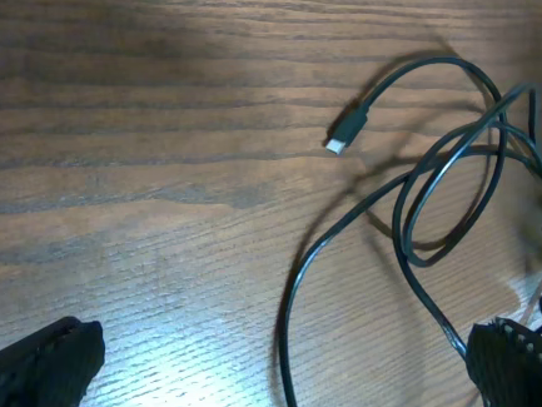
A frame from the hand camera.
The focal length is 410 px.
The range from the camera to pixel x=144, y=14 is seventeen centimetres.
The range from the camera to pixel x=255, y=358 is twenty centimetres.
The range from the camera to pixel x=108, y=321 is seventeen centimetres.
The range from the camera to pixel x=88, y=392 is seventeen centimetres.
